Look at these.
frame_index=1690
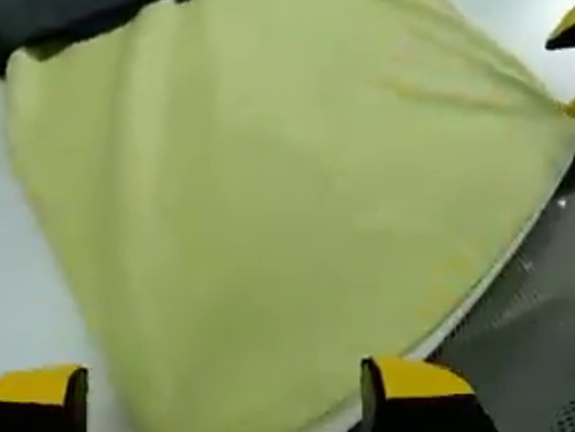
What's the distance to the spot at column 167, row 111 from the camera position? Depth: 0.202 metres.
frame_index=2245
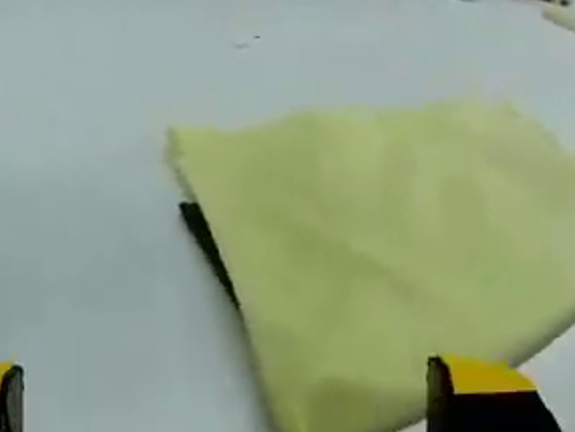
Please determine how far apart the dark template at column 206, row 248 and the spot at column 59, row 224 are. They're about 0.086 metres apart.
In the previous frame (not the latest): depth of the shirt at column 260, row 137 I'd estimate 0.208 metres.
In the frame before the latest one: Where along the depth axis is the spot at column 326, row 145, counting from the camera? It's about 0.215 metres away.
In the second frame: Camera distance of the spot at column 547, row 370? Close to 0.183 metres.
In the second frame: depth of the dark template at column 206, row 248 Estimated at 0.222 metres.
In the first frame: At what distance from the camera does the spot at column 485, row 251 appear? Roughly 0.207 metres from the viewpoint.
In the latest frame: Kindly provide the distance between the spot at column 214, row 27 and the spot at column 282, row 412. 0.467 metres or so.
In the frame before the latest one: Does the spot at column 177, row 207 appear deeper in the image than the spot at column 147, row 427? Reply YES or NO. YES
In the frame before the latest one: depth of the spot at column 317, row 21 0.266 metres from the camera.
